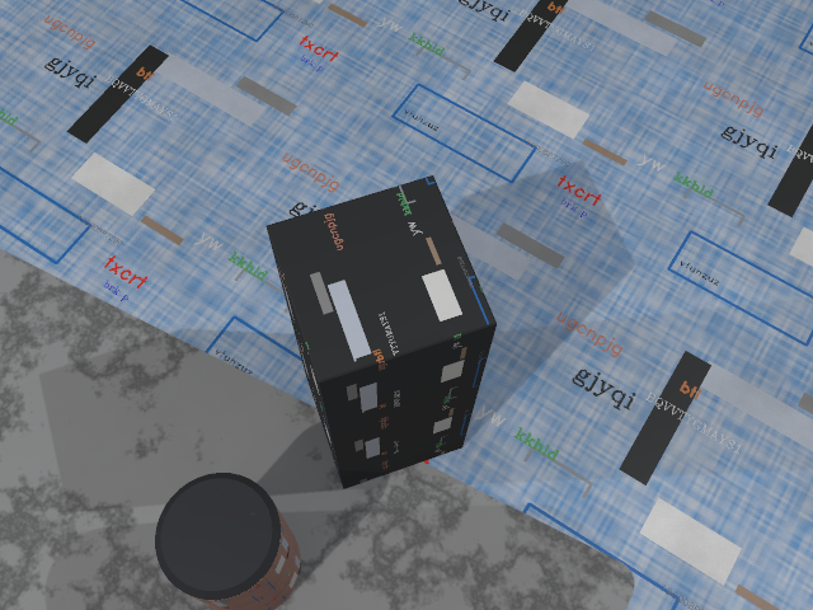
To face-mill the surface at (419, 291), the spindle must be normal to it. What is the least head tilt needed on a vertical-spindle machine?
0°.

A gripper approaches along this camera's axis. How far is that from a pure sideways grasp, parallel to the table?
66°.

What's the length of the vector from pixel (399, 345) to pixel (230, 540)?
15.1 cm.

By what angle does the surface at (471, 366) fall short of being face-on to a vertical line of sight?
90°.

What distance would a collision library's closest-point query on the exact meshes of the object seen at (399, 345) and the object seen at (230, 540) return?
4.4 cm.

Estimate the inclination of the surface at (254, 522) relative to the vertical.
90°.

